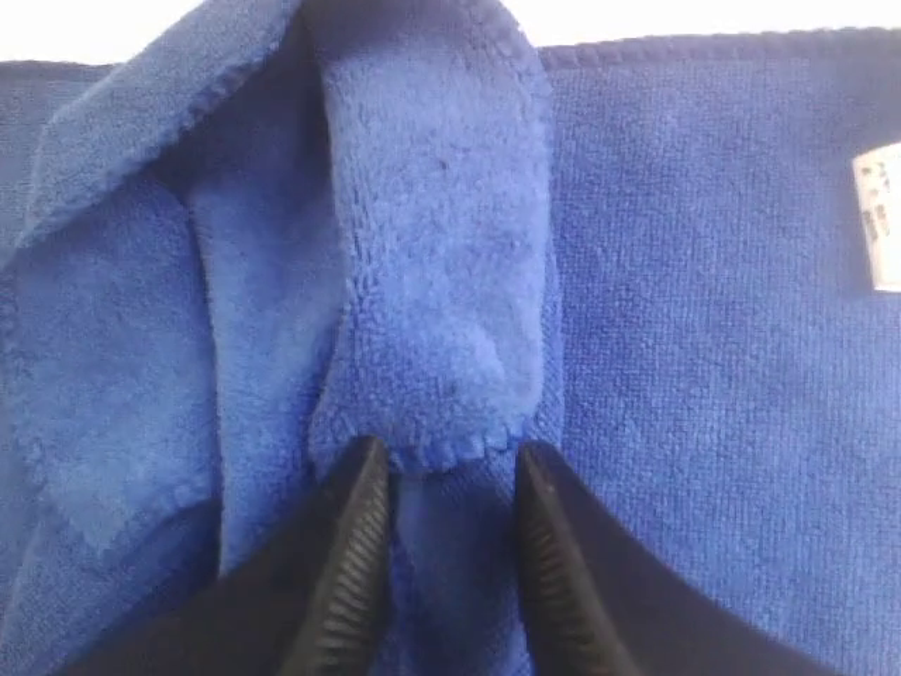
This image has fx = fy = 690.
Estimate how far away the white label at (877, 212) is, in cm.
13.2
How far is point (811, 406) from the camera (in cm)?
13.3
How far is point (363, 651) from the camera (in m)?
0.101
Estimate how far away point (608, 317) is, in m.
0.148
